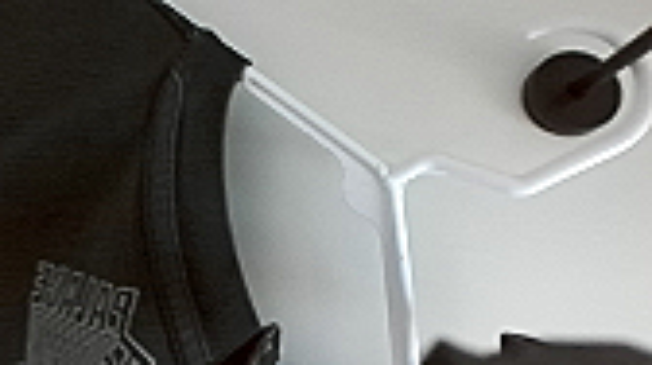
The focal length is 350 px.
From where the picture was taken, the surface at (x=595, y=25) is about 18.2 cm away.
